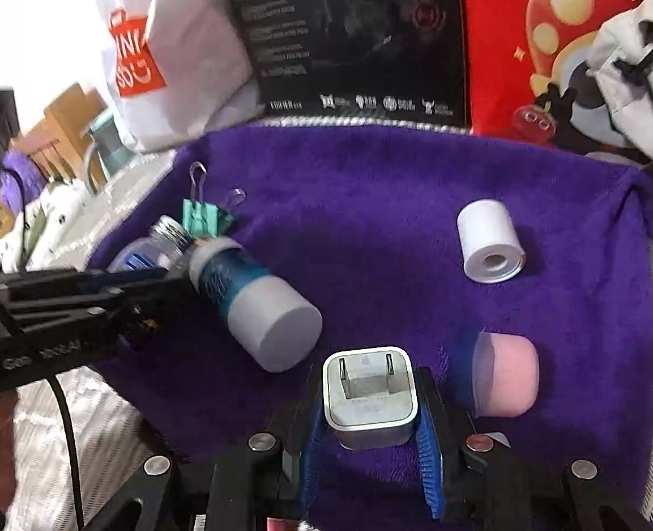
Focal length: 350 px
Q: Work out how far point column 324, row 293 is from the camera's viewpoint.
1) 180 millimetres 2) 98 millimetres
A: 1
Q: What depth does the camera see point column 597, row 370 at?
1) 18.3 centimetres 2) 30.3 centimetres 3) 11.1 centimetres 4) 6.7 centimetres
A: 3
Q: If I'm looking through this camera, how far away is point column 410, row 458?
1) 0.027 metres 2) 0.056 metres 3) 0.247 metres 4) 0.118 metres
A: 4
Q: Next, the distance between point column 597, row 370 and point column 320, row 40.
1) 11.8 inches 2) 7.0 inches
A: 1
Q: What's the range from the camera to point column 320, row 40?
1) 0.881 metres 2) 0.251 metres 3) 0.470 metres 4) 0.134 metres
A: 2
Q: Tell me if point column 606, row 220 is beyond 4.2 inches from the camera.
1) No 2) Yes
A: 2
